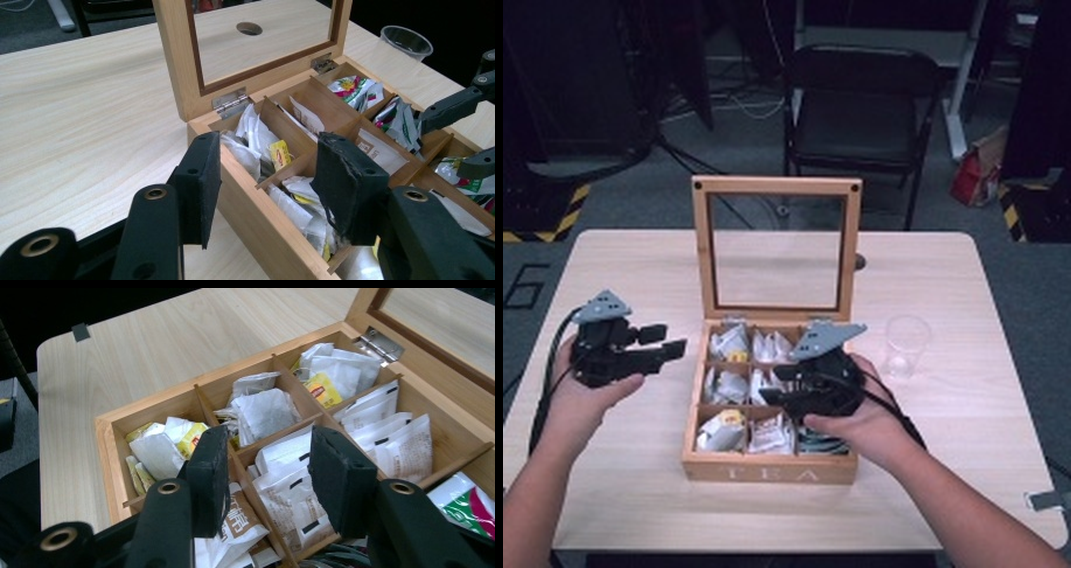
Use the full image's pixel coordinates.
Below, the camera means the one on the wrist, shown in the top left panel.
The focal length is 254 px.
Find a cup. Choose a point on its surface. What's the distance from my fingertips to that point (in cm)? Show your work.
Where the fingertips would meet: pixel (268, 156), depth ≈ 11.4 cm
Cup: pixel (406, 41), depth ≈ 35.4 cm
Ahead = object depth - fingertip depth = 35.4 - 11.4 = 24.0 cm
Right of the fingertips ≈ 21.5 cm
Down from the fingertips ≈ -14.7 cm
Straight-line distance = √(ahead² + right² + down²) = √(24.0² + 21.5² + (-14.7)²) = 35.4 cm
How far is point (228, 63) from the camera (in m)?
0.23
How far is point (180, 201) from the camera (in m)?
0.07
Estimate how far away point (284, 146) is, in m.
0.23
